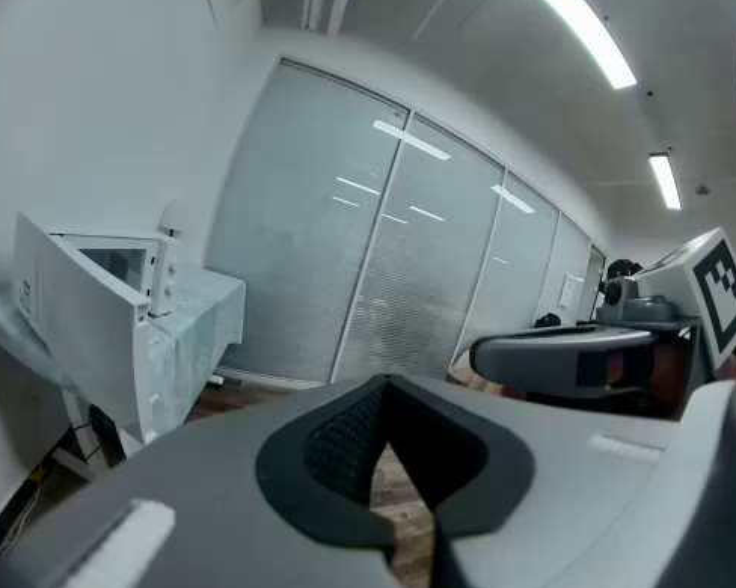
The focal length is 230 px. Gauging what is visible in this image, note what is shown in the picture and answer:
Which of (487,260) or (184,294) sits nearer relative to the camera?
(184,294)

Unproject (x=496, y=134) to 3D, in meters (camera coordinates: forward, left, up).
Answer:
(1.673, -1.232, 1.534)

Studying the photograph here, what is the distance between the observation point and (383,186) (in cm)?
151.3

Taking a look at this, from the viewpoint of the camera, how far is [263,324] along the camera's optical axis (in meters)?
1.52

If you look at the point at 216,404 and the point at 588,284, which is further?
the point at 588,284

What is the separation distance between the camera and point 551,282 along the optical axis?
2354 mm

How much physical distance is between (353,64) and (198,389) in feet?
7.29

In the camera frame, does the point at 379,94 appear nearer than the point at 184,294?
No

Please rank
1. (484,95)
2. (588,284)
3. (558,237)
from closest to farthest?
(484,95) < (558,237) < (588,284)

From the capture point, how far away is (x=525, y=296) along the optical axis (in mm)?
2228

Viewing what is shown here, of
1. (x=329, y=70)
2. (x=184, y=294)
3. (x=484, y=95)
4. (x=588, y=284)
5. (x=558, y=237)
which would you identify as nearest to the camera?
(x=184, y=294)

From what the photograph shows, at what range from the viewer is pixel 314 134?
1290 millimetres

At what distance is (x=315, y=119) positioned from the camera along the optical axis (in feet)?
4.14

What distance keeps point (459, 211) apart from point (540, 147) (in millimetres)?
1592

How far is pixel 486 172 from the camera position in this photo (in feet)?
5.63

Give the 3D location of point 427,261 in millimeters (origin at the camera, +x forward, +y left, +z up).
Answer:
(1741, -471, 255)

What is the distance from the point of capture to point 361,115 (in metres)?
1.33

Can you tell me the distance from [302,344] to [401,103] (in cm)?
196.3

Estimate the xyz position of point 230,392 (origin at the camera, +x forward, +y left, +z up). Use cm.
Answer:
(145.9, 97.8, -70.9)

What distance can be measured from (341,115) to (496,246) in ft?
5.76

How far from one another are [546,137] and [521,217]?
3.807 feet

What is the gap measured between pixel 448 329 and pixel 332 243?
1261mm

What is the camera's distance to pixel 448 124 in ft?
4.96
